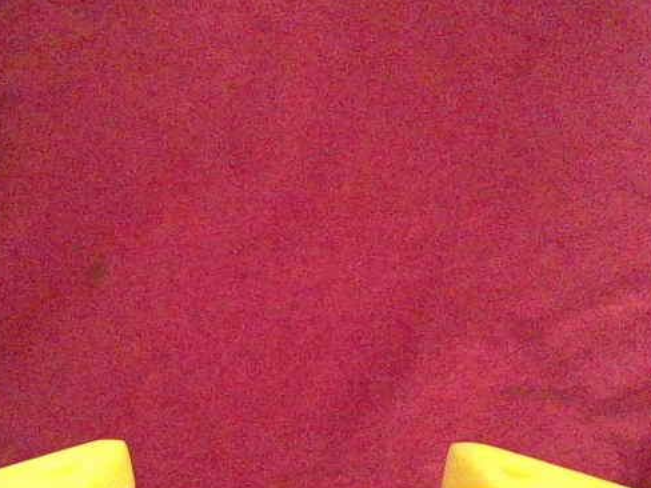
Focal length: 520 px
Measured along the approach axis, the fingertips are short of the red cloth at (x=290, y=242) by fourteen centimetres.
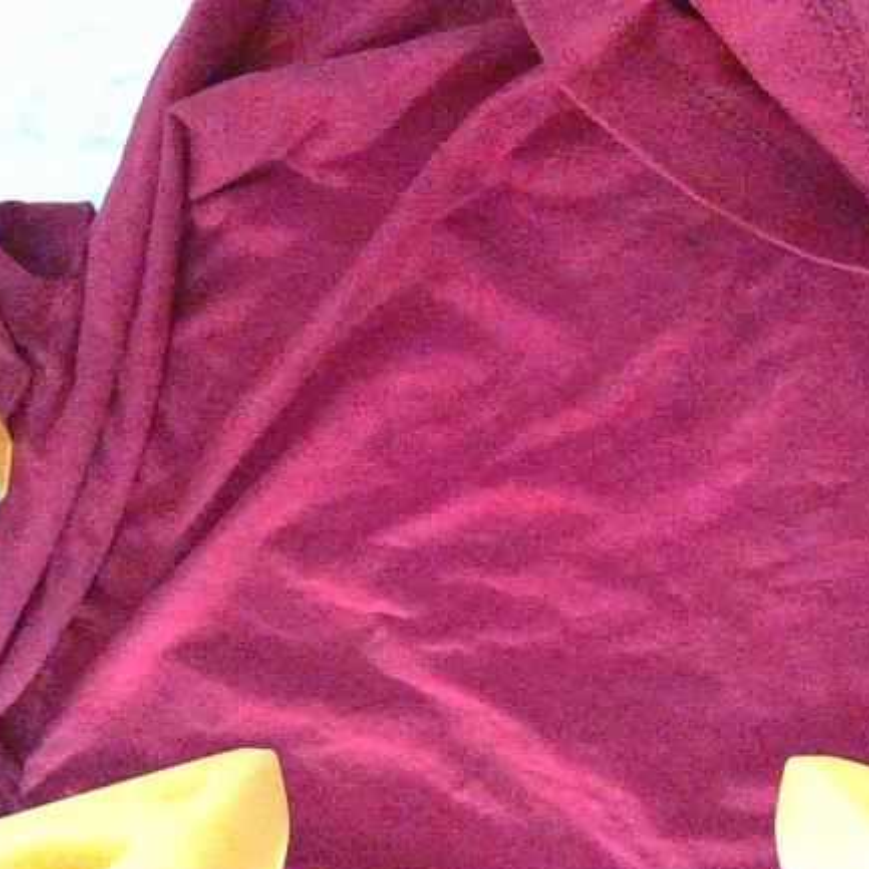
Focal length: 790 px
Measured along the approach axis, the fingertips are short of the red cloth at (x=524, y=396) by eighteen centimetres.
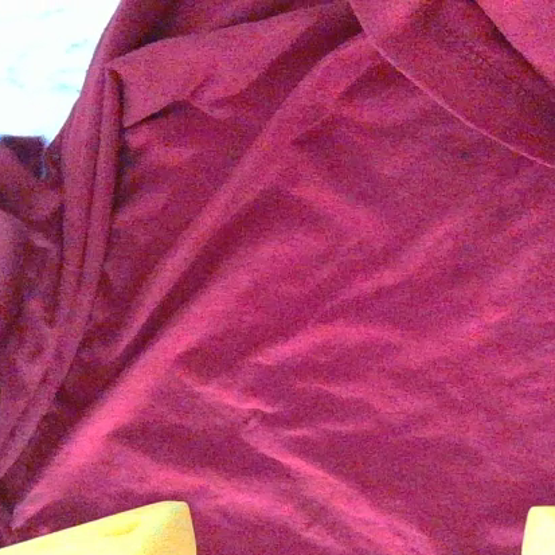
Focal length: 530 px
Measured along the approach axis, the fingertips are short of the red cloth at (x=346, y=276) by seventeen centimetres.
